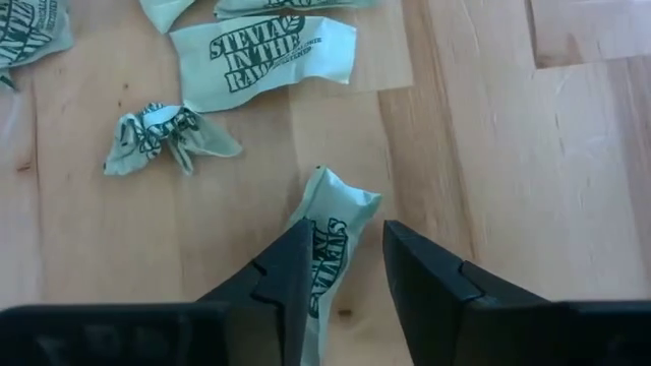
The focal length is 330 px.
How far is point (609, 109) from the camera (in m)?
0.113
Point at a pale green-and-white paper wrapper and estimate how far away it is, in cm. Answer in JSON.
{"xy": [247, 55], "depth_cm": 10.9}
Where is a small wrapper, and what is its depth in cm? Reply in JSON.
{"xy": [173, 123], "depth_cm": 10.2}
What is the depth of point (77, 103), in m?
0.113
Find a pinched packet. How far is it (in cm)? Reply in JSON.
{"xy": [35, 19], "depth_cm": 10.6}
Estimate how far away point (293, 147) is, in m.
0.112
